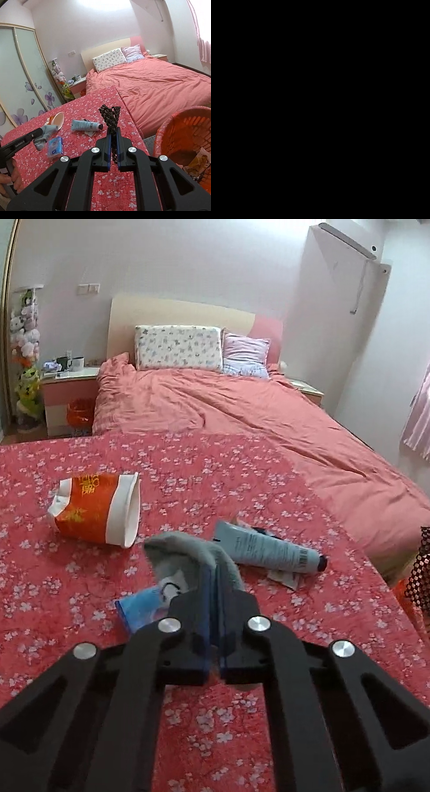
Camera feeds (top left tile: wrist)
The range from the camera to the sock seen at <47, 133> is twenty-two centimetres.
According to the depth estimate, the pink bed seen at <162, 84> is eighty-four centimetres from the camera.
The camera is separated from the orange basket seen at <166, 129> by twenty-one centimetres.
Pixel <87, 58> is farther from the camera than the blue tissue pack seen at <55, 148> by one hundred seventy-five centimetres.
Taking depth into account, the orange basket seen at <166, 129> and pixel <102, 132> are seventeen centimetres apart.
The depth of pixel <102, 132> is twenty-seven centimetres.
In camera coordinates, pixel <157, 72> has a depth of one hundred thirteen centimetres.
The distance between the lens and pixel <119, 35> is one hundred eighty-six centimetres.
